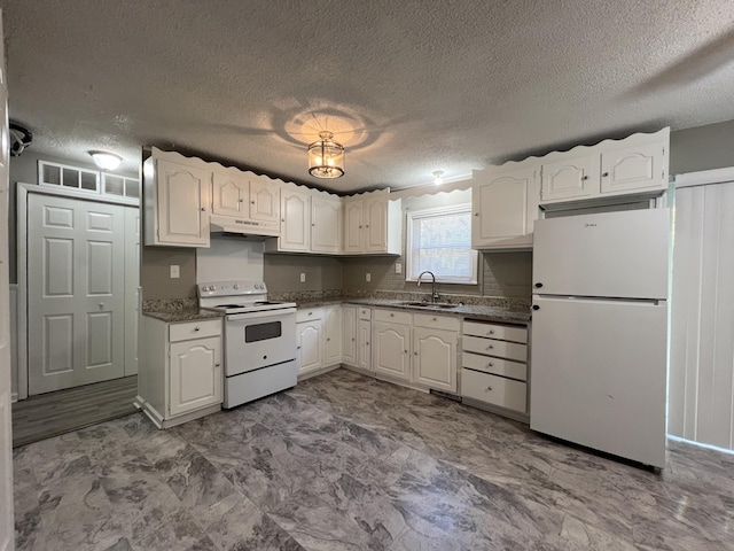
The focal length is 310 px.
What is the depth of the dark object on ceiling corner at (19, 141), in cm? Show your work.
Opposite edges: (14, 121), (15, 157)
True size ≈ 27.0 cm
Apparent size = √((15 − 14)² + (157 − 121)²) = 36 px
Distance from the camera = focal length × true size ÷ apparent size = 310 × 27.0 ÷ 36 = 232.5 cm
